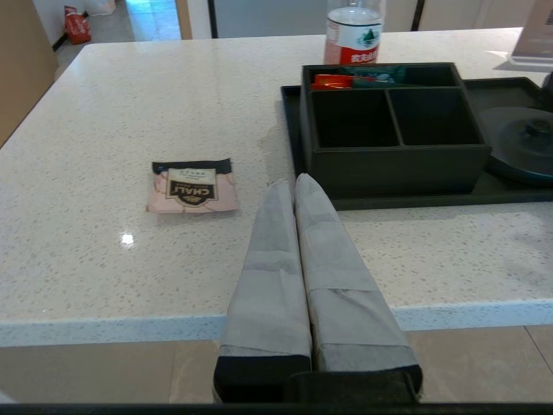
- Say which is nearer to the lens: the counter at pixel (61, 115) or the CHALI sachet at pixel (193, 186).
A: the CHALI sachet B: the counter
- A
- What depth would a depth sensor at the camera report for the tray at pixel (522, 196)?
A: 583 mm B: 378 mm
- B
- Which is farther out, the point at (486, 389) or the point at (83, 276)?
A: the point at (486, 389) B: the point at (83, 276)
- A
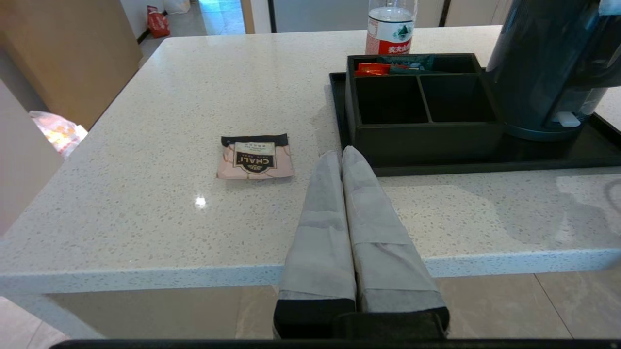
- Say which is nearer to the lens: the tea sachet at pixel (255, 157) or the table at pixel (170, 97).
A: the tea sachet B: the table
- A
- What depth would a depth sensor at the camera report for the point at (94, 61)?
A: 2107 mm B: 1079 mm
- A
- Which is farther out, the point at (567, 191) or the point at (308, 39)?
A: the point at (308, 39) B: the point at (567, 191)
- A
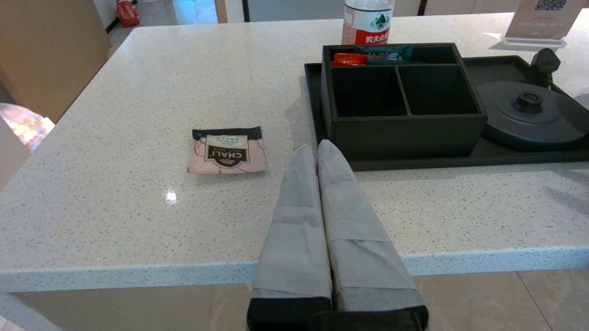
- Say which is nearer to the lens: the compartment box at pixel (404, 137) or the point at (271, 8).
A: the point at (271, 8) B: the compartment box at pixel (404, 137)
- B
- What depth would a depth sensor at the camera report for the sachet at pixel (227, 151)?
A: 390 mm B: 569 mm C: 267 mm D: 831 mm
- A
- Which is farther out, the point at (191, 31) or the point at (538, 250)?
A: the point at (538, 250) B: the point at (191, 31)
- B
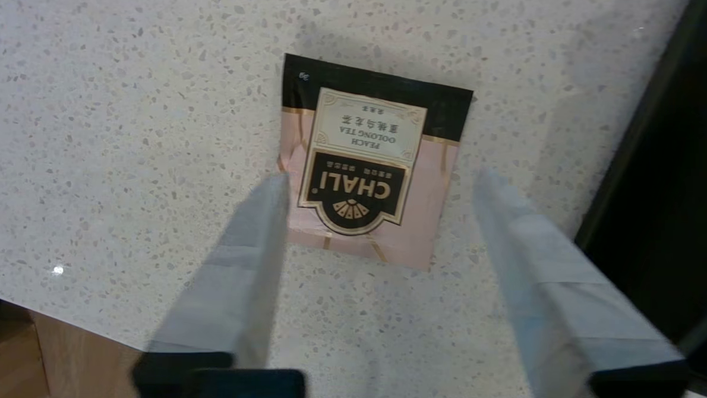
- What depth would a depth sensor at the camera report for the CHALI tea sachet at pixel (370, 165)?
A: 186 mm B: 102 mm C: 56 mm
- A
